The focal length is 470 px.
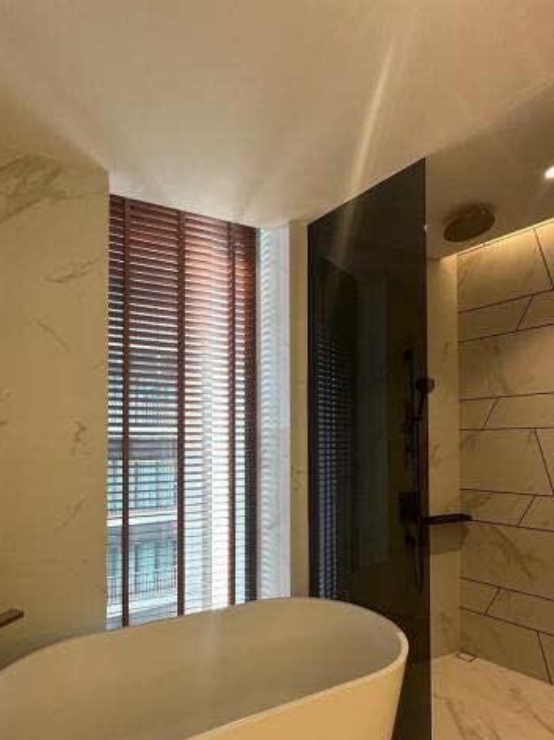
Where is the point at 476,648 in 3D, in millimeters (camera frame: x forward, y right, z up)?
(2838, 1269, -1778)

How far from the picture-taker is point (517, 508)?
279 cm

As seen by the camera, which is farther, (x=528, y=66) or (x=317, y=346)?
(x=317, y=346)

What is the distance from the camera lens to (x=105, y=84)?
5.56 feet

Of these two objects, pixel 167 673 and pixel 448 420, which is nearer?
pixel 167 673

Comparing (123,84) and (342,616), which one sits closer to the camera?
(123,84)

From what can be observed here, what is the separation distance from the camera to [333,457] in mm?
2451

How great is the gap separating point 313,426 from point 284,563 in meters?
0.77

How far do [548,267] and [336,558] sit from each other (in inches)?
79.6

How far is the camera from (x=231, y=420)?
264 centimetres

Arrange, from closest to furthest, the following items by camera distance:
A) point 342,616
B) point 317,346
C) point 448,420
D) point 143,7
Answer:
point 143,7
point 342,616
point 317,346
point 448,420

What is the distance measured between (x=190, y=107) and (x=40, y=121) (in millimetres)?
574

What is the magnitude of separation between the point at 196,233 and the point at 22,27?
1.31 meters

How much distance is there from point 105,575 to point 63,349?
0.98m

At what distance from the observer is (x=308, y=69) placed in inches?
66.0

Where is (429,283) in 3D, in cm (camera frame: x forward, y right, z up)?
(321, 98, 53)

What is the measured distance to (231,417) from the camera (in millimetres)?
2643

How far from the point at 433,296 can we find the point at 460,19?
1.83 metres

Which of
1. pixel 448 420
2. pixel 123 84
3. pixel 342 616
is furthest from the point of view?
pixel 448 420

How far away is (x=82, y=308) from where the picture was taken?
2.05 m

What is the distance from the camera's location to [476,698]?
236cm

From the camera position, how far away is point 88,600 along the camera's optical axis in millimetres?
1841

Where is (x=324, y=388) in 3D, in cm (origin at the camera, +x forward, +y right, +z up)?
(253, 25, -12)
